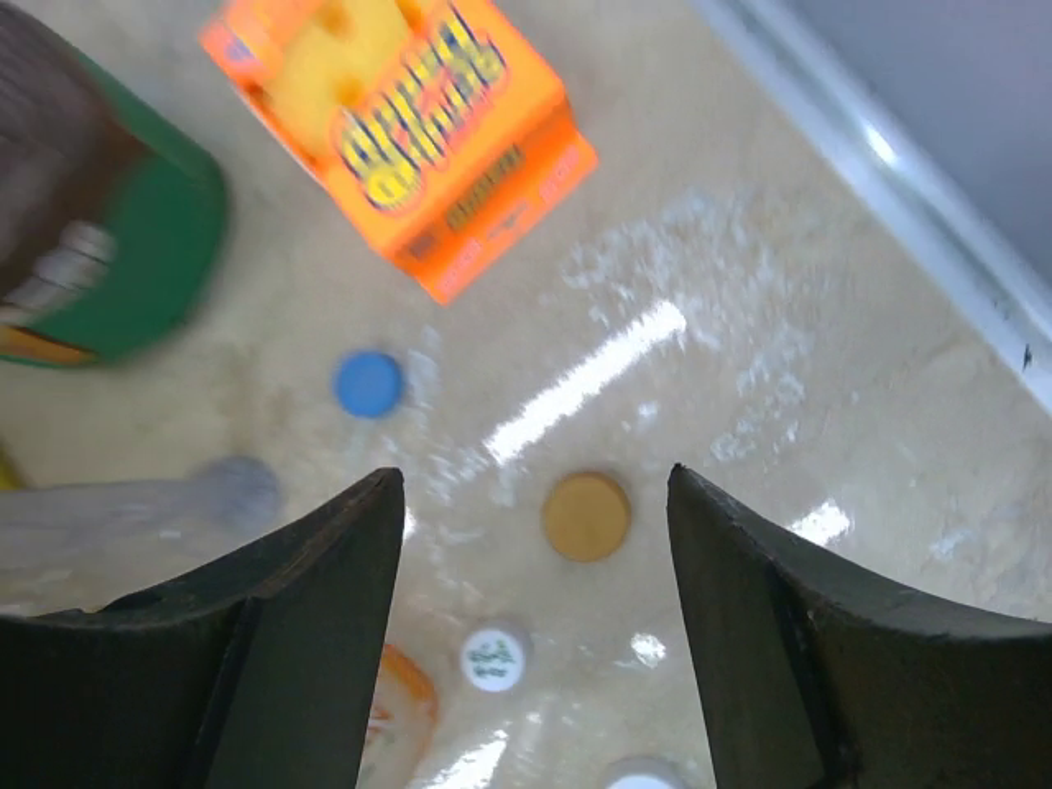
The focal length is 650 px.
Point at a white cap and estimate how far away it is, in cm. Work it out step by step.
Position in the image: (492, 659)
Edges: (462, 659), (525, 659)
Size in the image = 525 - 462 = 63 px
True size ≈ 2.9 cm
Depth = focal length * true size / size in the image = 650 * 2.9 / 63 = 29.9 cm
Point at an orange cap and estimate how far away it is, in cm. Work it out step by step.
Position in the image: (587, 516)
Edges: (579, 472), (594, 561)
Size in the image = sqrt((594 - 579)^2 + (561 - 472)^2) = 90 px
True size ≈ 4.0 cm
Depth = focal length * true size / size in the image = 650 * 4.0 / 90 = 28.9 cm
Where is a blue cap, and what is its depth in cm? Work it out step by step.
Position in the image: (370, 385)
Edges: (332, 384), (405, 384)
Size in the image = 405 - 332 = 73 px
True size ≈ 3.4 cm
Depth = focal length * true size / size in the image = 650 * 3.4 / 73 = 30.3 cm
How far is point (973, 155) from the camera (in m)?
0.284
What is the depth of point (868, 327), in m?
0.280
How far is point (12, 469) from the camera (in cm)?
34.5
